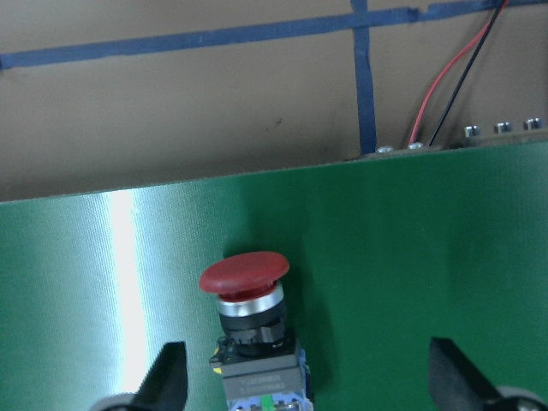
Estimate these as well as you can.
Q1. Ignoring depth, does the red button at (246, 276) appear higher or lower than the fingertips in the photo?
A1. The red button at (246, 276) is higher in the photo.

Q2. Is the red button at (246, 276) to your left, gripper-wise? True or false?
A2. true

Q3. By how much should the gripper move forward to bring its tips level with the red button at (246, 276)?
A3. The red button at (246, 276) is 1.3 cm ahead.

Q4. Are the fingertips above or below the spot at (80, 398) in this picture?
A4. The fingertips appear above the spot at (80, 398) in the picture.

